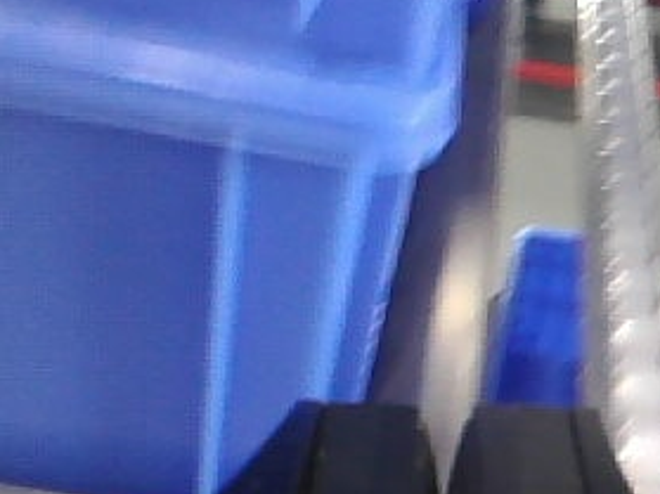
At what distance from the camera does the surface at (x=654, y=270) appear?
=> About 514 mm
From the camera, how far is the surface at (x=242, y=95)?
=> About 277 mm
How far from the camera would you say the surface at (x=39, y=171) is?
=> About 303 mm
